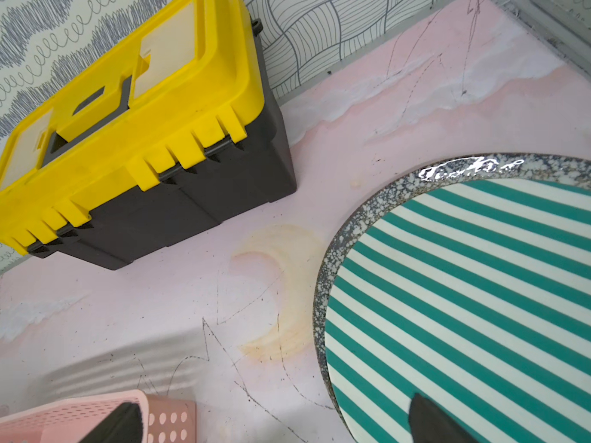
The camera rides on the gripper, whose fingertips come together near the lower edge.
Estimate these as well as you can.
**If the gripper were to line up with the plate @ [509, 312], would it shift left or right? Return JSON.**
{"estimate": "right"}

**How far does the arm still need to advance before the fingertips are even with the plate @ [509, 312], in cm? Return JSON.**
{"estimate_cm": 12}

